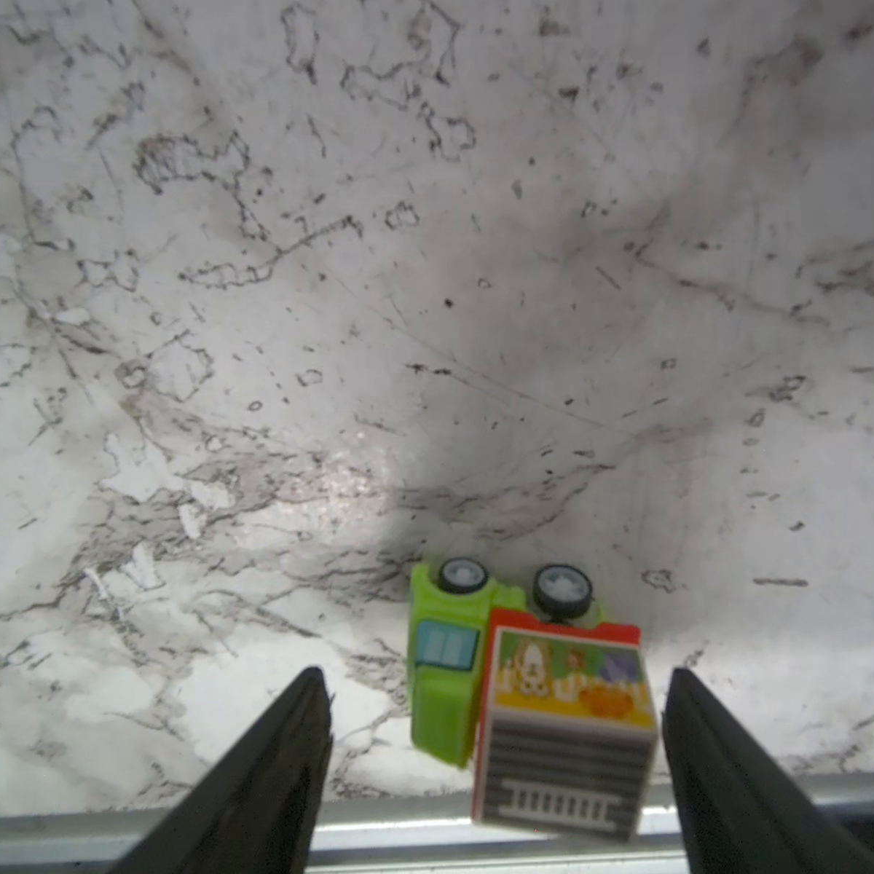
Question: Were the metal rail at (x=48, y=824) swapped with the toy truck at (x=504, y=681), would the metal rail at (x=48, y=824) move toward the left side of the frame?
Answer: No.

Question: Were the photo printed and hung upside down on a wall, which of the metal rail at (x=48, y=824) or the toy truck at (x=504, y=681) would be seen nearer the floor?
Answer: The toy truck.

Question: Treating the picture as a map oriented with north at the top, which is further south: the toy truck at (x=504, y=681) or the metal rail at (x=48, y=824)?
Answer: The metal rail.

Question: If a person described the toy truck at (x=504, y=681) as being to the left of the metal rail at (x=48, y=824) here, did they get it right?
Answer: No.

